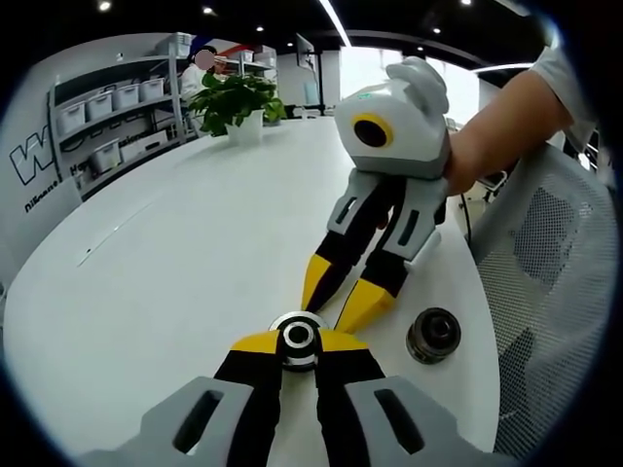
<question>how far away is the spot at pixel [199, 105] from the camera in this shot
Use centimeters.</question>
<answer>About 52.4 cm.</answer>
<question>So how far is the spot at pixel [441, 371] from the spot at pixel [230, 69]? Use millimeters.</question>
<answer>I get 4197 mm.</answer>
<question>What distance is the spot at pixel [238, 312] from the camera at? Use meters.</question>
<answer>Its depth is about 0.157 m.</answer>
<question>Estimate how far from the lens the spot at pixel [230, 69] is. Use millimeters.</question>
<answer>2562 mm or so.</answer>
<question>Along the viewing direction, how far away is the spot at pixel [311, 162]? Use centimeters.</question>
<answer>That's 45.6 cm.</answer>
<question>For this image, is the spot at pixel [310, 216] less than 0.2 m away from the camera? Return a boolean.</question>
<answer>false</answer>
